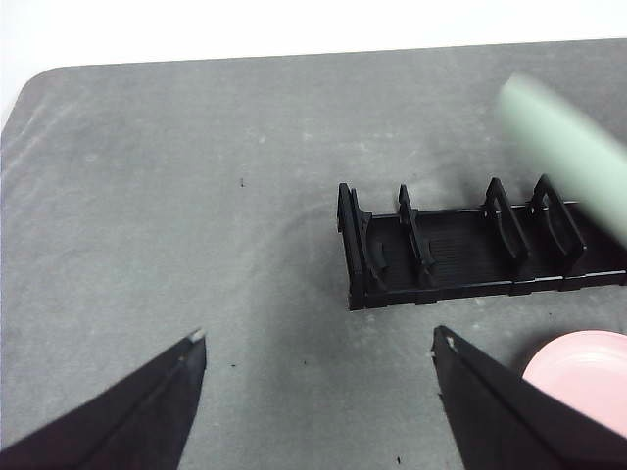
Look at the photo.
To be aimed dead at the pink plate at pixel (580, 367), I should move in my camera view down.
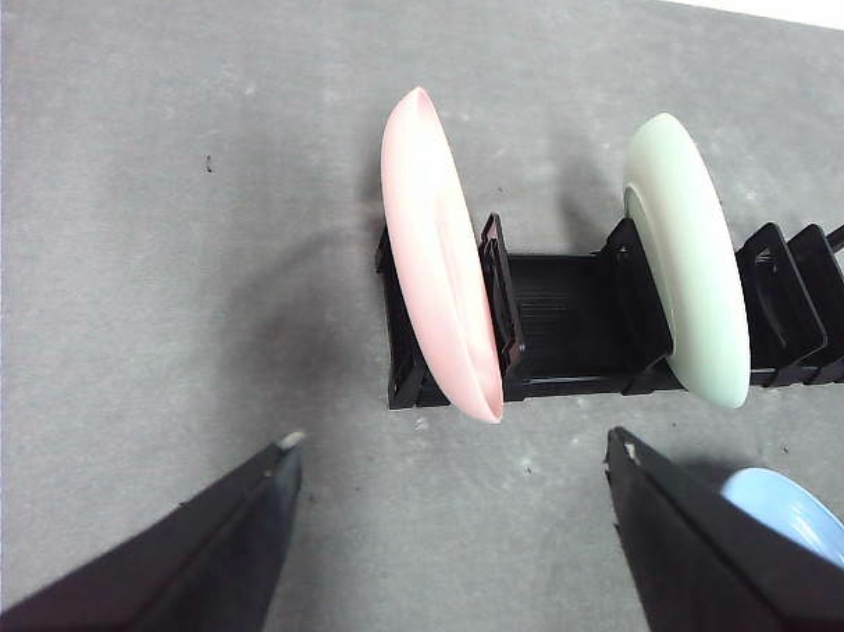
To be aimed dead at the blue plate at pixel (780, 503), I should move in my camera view down.
